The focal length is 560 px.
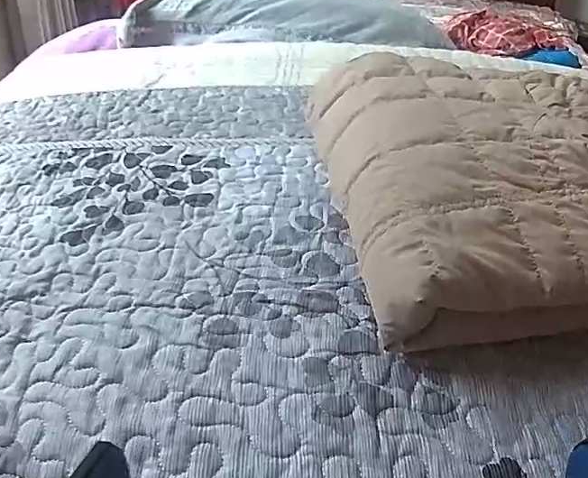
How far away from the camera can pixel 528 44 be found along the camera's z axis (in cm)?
158.1

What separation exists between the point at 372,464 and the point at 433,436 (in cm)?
3.6

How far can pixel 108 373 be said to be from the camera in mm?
303

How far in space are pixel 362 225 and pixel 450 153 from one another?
70mm

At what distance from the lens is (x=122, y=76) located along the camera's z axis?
73.0 cm

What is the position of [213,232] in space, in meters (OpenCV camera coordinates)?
(-0.061, -0.005, 0.416)

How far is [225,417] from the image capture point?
0.278 m

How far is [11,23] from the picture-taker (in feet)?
5.634

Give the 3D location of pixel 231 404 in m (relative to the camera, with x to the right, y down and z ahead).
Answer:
(-0.034, 0.087, 0.285)

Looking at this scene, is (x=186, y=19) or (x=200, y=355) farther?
(x=186, y=19)

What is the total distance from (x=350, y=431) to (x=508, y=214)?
0.144m

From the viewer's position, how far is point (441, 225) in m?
0.283

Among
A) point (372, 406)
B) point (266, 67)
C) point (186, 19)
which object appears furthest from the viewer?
point (186, 19)

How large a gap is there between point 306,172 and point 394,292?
223 millimetres

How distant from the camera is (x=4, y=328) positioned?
334mm

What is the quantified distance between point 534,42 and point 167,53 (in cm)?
127.3

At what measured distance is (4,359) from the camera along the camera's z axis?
0.311 metres

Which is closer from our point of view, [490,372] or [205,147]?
[490,372]

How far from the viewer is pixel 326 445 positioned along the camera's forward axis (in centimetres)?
26.3

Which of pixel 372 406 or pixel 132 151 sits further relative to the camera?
pixel 132 151

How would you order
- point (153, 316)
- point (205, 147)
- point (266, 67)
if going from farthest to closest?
1. point (266, 67)
2. point (205, 147)
3. point (153, 316)

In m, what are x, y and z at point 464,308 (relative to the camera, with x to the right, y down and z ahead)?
(0.085, 0.035, 0.267)

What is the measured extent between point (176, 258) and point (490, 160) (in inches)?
8.72
